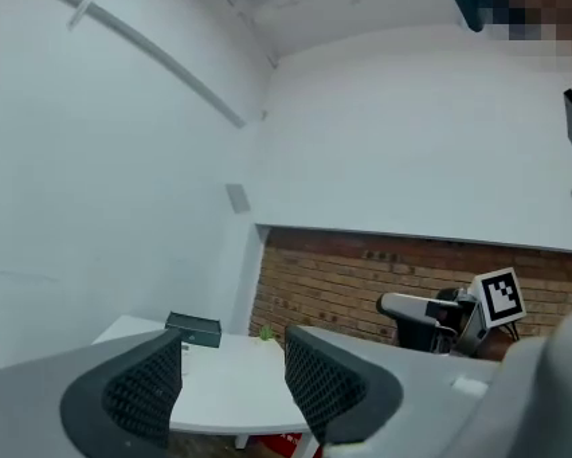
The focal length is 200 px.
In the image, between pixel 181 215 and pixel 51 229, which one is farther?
pixel 181 215

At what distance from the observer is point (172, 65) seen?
910mm

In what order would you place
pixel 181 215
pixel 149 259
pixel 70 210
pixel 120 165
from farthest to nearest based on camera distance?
pixel 181 215 → pixel 149 259 → pixel 120 165 → pixel 70 210

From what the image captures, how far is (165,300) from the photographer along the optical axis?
1022 millimetres

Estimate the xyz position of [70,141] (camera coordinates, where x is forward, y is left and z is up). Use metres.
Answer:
(0.519, 0.904, 0.392)

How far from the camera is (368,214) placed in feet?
3.892

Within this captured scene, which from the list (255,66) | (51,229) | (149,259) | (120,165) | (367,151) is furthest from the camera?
(255,66)

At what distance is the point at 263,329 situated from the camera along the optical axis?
96.3cm

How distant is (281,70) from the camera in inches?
71.40

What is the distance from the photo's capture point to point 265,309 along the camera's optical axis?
4.866 feet

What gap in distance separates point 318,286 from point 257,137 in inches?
46.89

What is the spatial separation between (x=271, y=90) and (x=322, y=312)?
2.013 metres

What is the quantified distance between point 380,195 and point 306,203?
0.463 meters

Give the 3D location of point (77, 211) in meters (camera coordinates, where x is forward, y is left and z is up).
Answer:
(0.583, 0.891, 0.076)

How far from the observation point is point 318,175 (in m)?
1.381

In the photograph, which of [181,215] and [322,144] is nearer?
[181,215]

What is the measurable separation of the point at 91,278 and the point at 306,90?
205.3 cm

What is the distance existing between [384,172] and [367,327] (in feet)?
3.034

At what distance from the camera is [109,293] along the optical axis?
0.723m

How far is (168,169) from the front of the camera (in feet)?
3.293

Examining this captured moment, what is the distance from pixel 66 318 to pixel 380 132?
2.035m

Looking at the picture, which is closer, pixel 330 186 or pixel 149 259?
pixel 149 259

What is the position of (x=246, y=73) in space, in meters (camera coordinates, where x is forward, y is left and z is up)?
(1.470, 0.281, 1.355)
